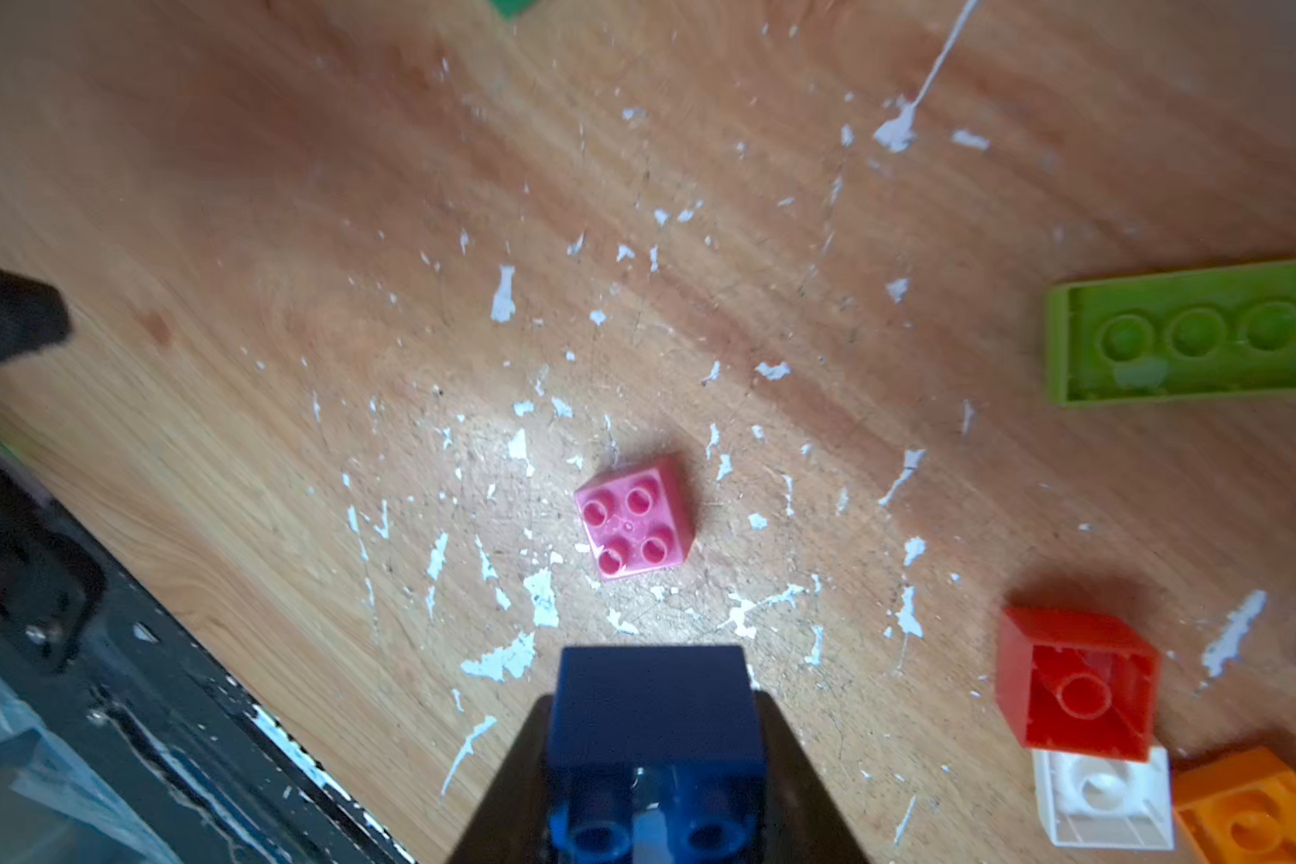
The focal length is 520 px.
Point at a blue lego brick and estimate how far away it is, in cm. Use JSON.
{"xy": [657, 738], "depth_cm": 7.4}
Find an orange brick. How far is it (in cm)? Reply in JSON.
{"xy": [1266, 848], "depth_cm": 15.1}
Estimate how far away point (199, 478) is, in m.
0.24
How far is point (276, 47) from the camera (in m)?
0.20
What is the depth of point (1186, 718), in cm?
16.2
